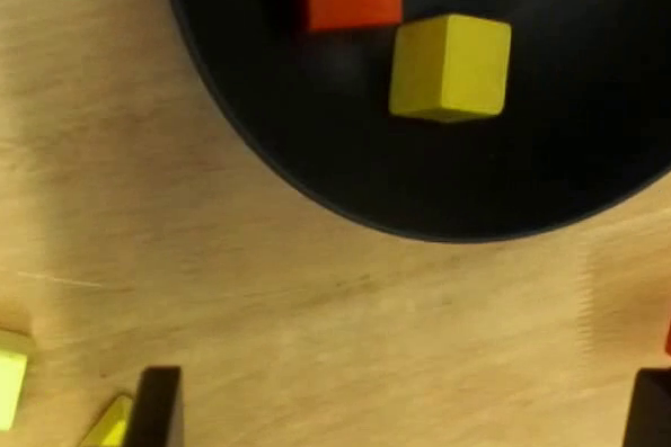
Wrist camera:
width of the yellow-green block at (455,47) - 0.034m
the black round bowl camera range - 0.247m
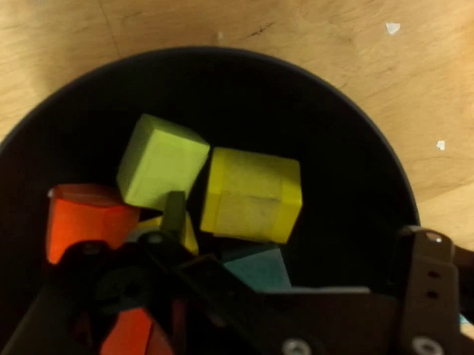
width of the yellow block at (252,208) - 0.040m
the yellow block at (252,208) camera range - 0.153m
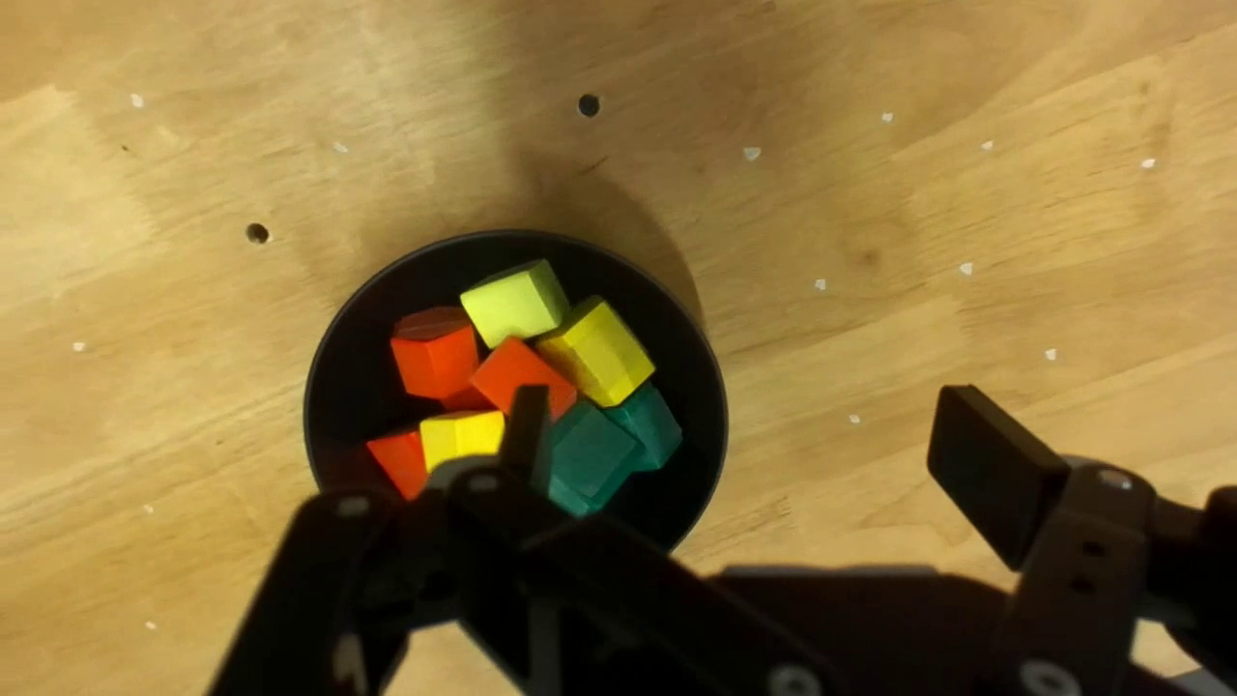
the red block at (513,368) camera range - 0.296m
